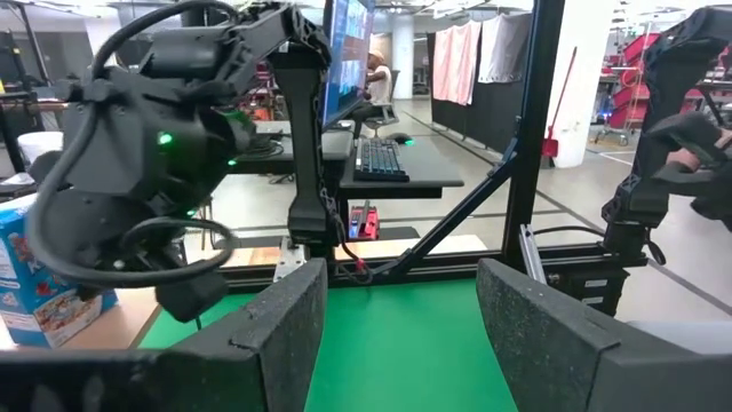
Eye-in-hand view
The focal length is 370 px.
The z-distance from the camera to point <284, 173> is 103.1 cm.
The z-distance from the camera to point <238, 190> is 358.7 cm.
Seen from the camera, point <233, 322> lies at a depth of 6.7 cm.
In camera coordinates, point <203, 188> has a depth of 29.7 cm.
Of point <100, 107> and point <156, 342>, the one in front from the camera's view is point <100, 107>.
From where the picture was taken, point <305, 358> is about 8.5 cm away.
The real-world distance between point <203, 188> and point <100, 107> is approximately 9.3 cm.
